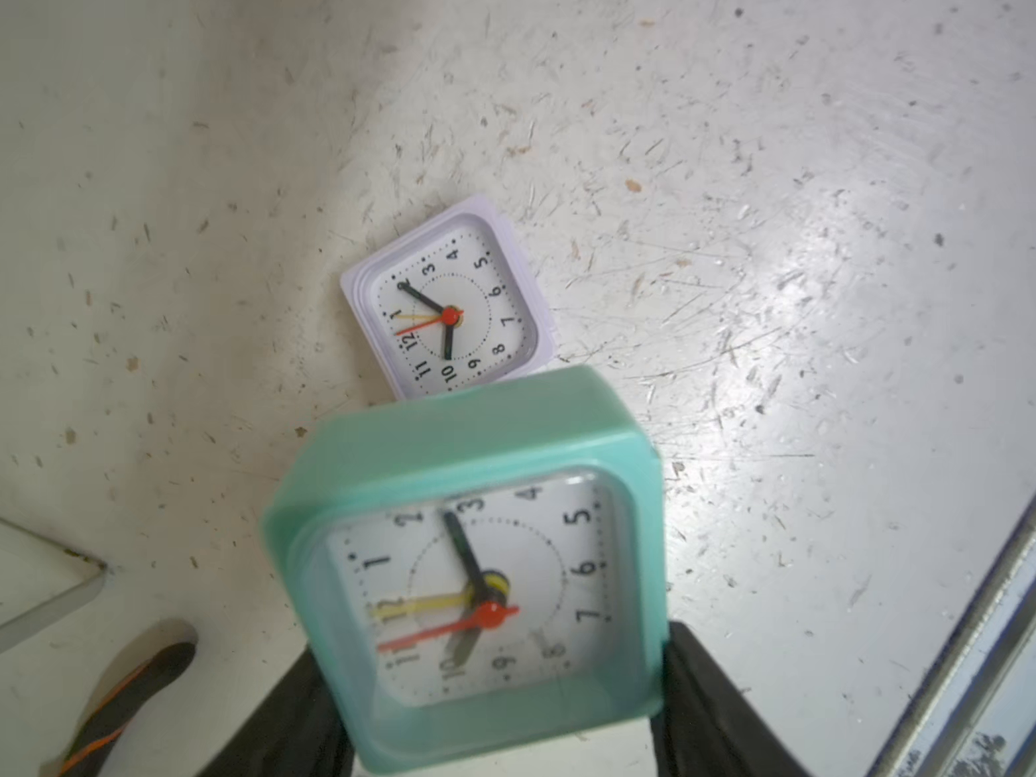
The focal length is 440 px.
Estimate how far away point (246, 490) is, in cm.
19.4
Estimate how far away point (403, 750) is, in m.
0.083
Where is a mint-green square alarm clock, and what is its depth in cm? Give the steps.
Location: (464, 514)
Opposite edges: (296, 609), (662, 527)
Size in the image = √((662 - 296)² + (609 - 527)²) = 375 px
Real size ≈ 6.1 cm
Distance from the camera = focal length · real size / size in the image = 440 · 6.1 / 375 = 7.2 cm
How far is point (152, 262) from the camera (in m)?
0.188
